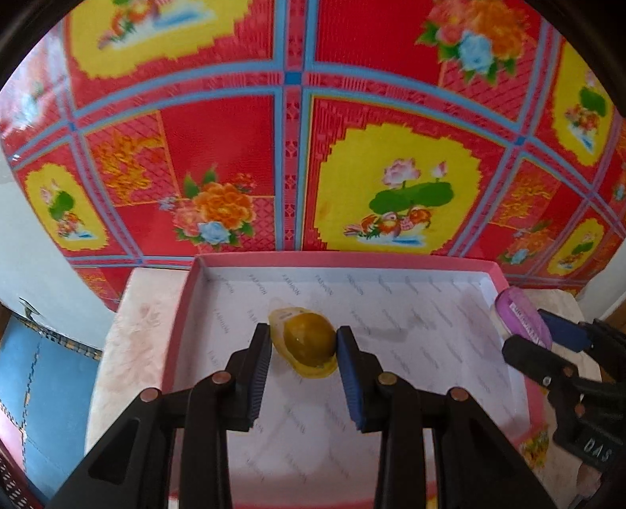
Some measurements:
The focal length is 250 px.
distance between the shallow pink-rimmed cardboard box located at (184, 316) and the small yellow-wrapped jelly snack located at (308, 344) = 9 cm.
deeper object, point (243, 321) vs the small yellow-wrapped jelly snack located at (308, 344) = Point (243, 321).
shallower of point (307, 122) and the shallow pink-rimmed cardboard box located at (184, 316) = Point (307, 122).
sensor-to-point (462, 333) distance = 18 cm.
